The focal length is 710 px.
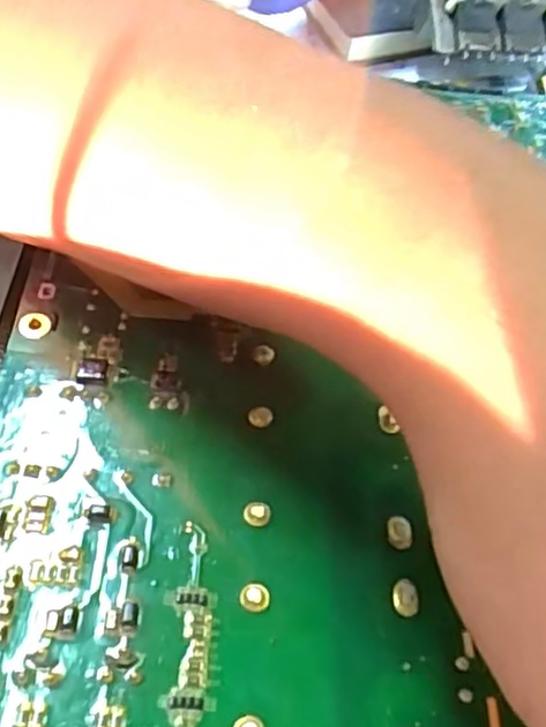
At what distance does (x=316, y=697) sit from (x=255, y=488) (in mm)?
43

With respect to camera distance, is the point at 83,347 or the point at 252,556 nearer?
the point at 252,556

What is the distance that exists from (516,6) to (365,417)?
204 millimetres

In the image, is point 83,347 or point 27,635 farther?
point 83,347

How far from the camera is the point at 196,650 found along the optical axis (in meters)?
0.13

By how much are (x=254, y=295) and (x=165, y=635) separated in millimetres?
65

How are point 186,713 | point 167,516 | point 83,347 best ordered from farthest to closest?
1. point 83,347
2. point 167,516
3. point 186,713

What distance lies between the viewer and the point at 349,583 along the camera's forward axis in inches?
5.52

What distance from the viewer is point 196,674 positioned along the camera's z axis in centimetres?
12.6

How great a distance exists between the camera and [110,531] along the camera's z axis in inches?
5.51

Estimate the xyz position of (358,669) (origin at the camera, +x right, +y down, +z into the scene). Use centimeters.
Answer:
(1.6, 5.7, 13.1)

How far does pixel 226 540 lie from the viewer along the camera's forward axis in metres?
0.14

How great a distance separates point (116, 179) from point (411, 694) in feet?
0.39

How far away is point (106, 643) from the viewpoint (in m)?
0.13

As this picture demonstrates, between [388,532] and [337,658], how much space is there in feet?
0.09

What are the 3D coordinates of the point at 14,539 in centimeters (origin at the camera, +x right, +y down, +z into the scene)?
(-5.1, 3.5, 13.7)

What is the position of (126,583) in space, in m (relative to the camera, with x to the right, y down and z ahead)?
(-0.028, 0.042, 0.134)

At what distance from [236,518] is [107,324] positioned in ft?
0.19

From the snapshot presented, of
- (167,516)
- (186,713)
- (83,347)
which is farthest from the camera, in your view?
(83,347)

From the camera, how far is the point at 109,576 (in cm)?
13.5

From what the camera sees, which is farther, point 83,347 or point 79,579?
point 83,347

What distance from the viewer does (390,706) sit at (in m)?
0.13

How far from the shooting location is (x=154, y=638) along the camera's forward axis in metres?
0.13
